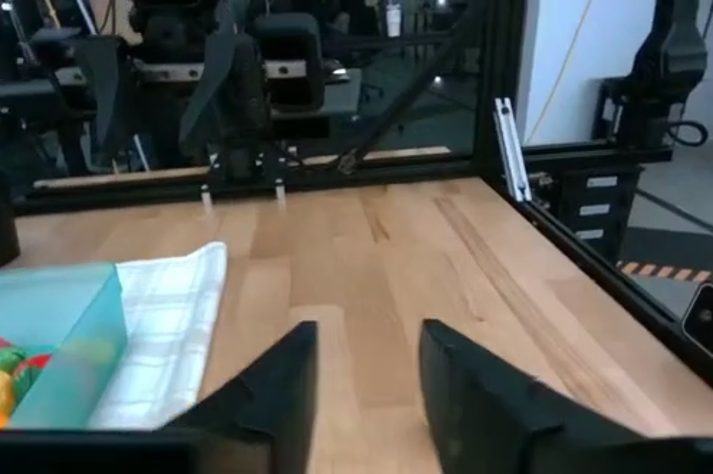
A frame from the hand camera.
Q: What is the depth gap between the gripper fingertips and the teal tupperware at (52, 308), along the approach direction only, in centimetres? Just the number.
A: 24.3
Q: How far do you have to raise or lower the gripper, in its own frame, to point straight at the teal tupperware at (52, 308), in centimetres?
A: 10.6 down
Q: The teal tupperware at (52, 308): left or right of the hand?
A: left
